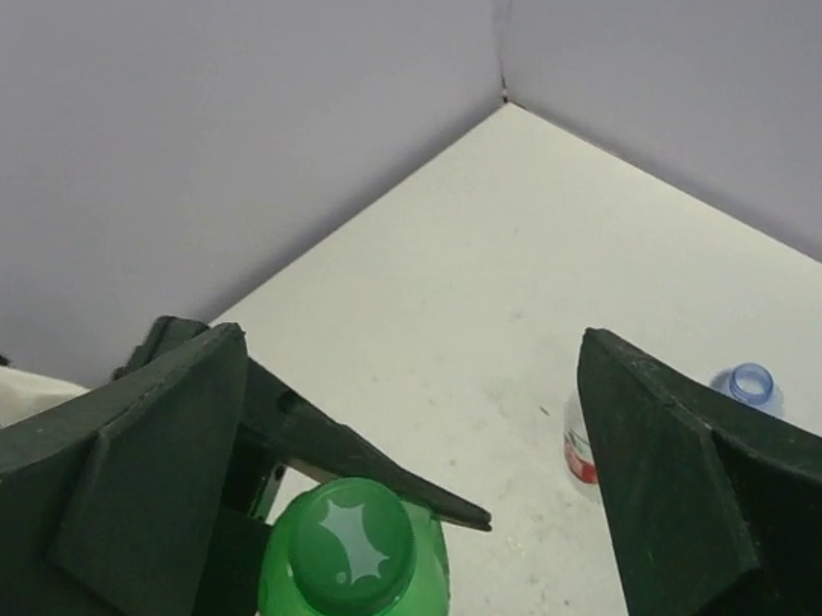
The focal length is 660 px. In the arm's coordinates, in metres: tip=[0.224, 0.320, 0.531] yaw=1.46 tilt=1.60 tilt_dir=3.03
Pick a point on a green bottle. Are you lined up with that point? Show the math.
Green bottle: pixel (353, 563)
Going straight down, the gripper lands: below the image
Offset right in the image ≈ -0.020 m
Offset up in the image ≈ -0.037 m (as if seen from straight overhead; perspective puts the point's pixel above the landing spot)
Image right, in the arm's axes = (cos(yaw), sin(yaw)) = (cos(1.46), sin(1.46)) = (0.111, 0.994)
Image up, in the arm's axes = (-sin(yaw), cos(yaw)) = (-0.994, 0.111)
Move = offset right × image right + offset up × image up = -0.020 × (0.111, 0.994) + (-0.037) × (-0.994, 0.111) = (0.035, -0.024) m
Target = tip + move = (0.224, 0.320) + (0.035, -0.024) = (0.259, 0.296) m
Distance to move = √(0.035² + (-0.024)²) = 0.042 m
Lined up (within 0.02 m)? 0.042 ≥ 0.02, so no
